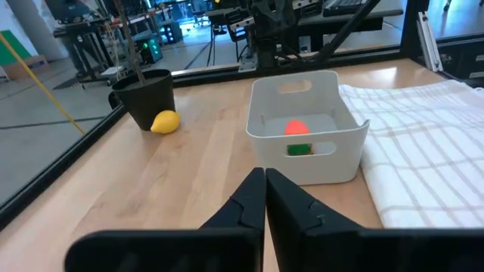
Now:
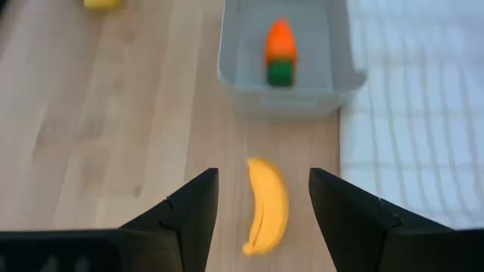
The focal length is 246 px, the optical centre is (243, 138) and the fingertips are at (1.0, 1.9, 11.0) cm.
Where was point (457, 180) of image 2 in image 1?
out of view
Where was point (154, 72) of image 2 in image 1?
[194, 165]
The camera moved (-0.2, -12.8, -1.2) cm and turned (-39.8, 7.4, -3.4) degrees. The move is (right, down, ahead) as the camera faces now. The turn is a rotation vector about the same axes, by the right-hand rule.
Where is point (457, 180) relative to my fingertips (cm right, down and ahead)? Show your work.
In image 1: out of view, so can't triangulate
Depth by eye ≈ 25.2 cm
Right of the camera ≈ 22.2 cm
Down from the camera ≈ 4.3 cm
From the fingertips = (right, down, depth) - fingertips = (22.2, 4.3, 25.2) - (1.0, 1.9, 11.0) = (21.2, 2.4, 14.2) cm
Between the fingers? no
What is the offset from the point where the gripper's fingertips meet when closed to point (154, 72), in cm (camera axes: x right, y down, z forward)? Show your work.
In image 1: (194, 165)
Lens distortion: small
With the camera's turn undone = (194, 165) rotated by (39.8, -7.4, 3.4) degrees = (149, -34)
Disparity in y = -34 - 72 = -106 px
Pixels from centre = -34 - 138 = -172 px
Depth = (focal length × move down - pixels from centre × move ahead) / disparity = (246 × (-12.8) - (-172) × (-1.2)) / (-106) = (-3148.8 - 206.4) / (-106) = -3355.2 / (-106) = 31.7 cm
Right of the camera = (x - centre x) × depth / focal length = (154 - 243) × 31.7 / 246 = -11.5 cm
Down from the camera = (y - centre y) × depth / focal length = (72 - 138) × 31.7 / 246 = -8.5 cm
From the fingertips = (right, down, depth) - fingertips = (-11.5, -8.5, 31.7) - (1.0, 1.9, 11.0) = (-12.5, -10.4, 20.7) cm
Between the fingers? no
